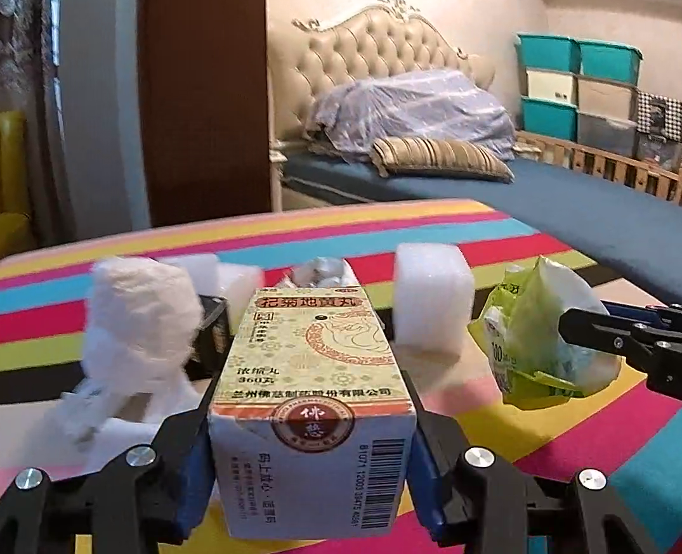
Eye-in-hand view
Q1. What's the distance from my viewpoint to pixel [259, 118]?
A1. 78.0 centimeters

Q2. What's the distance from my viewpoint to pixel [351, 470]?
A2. 9.1 centimeters

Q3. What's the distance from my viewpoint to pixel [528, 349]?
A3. 17.8 centimeters

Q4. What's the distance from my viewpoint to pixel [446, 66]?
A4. 245.1 centimeters

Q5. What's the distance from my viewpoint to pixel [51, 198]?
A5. 131.2 centimeters

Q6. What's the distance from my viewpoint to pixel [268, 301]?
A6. 15.6 centimeters

